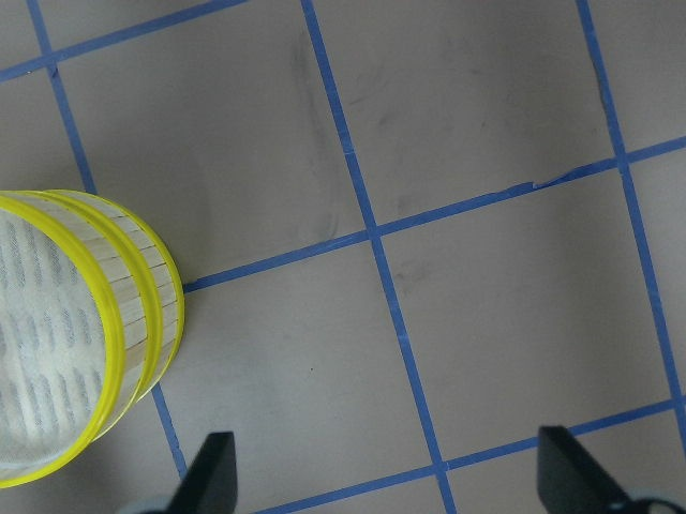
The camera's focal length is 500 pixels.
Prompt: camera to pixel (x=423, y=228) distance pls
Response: 462 millimetres

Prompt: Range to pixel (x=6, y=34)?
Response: 448 millimetres

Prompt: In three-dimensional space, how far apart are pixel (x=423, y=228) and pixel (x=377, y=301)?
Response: 81 millimetres

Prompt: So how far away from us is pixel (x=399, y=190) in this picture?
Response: 459 millimetres

